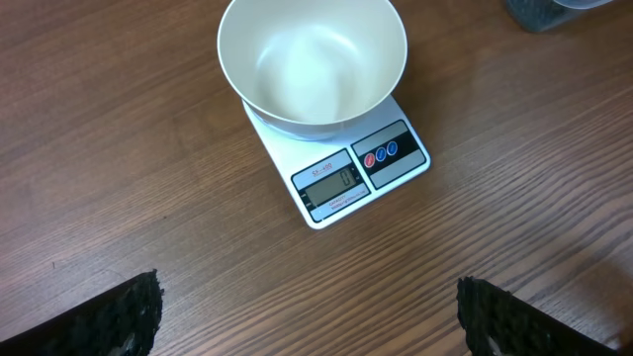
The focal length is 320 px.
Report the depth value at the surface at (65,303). 30.7 centimetres.
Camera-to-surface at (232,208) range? Roughly 33.9 centimetres.
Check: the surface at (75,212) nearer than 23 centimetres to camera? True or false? false
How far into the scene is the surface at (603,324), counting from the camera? The depth is 32.6 centimetres.
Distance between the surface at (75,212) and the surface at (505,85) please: Estimated: 51.3 centimetres.
